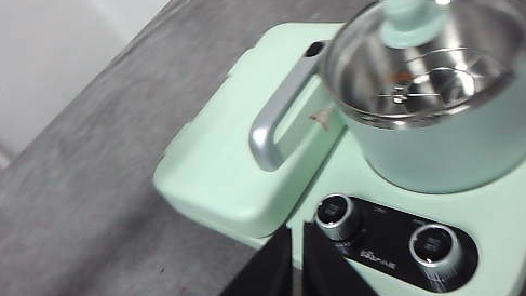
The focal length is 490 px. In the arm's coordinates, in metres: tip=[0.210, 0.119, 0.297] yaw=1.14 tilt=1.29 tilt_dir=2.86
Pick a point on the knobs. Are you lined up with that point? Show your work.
Knobs: pixel (337, 212)
Spot straight below the gripper: below the image
Error right in the image ≈ -0.059 m
Error up in the image ≈ 0.178 m
Image right, in the arm's axes = (cos(yaw), sin(yaw)) = (cos(1.14), sin(1.14)) = (0.418, 0.909)
Image up, in the arm's axes = (-sin(yaw), cos(yaw)) = (-0.909, 0.418)
Move = error right × image right + error up × image up = -0.059 × (0.418, 0.909) + 0.178 × (-0.909, 0.418) = (-0.186, 0.021) m
Target = tip + move = (0.210, 0.119) + (-0.186, 0.021) = (0.024, 0.140) m
Length of the move = √((-0.186)² + 0.021²) = 0.187 m
Lined up (within 0.02 m)? 0.187 ≥ 0.02, so no
